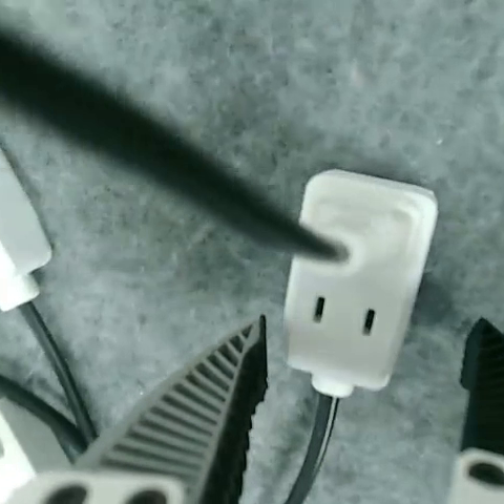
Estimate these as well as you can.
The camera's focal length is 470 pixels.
Ignore everything else; how wide is the outlet socket? Round it. Say it as you would aloud. three centimetres
Actual length of the outlet socket, please. Round it. Say it as you would aloud. five centimetres
